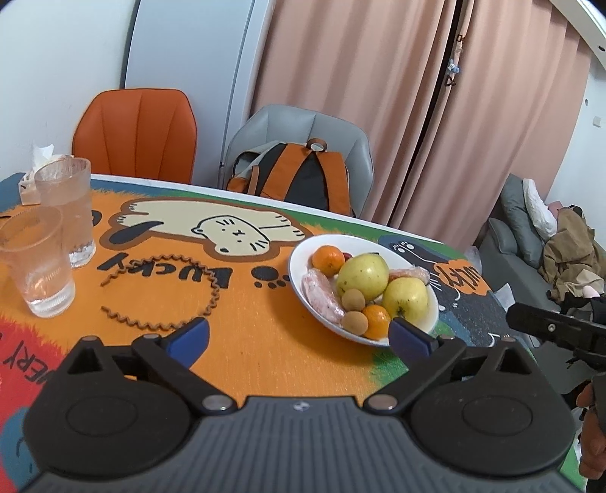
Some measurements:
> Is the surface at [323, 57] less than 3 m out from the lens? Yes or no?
Yes
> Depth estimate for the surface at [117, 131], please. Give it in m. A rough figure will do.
About 0.79 m
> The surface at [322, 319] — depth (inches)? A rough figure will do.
About 11 in
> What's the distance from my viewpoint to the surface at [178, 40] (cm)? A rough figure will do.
About 77 cm
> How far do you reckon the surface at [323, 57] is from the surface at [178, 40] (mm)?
About 781 mm
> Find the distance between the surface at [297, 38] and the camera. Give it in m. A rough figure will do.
About 1.17 m
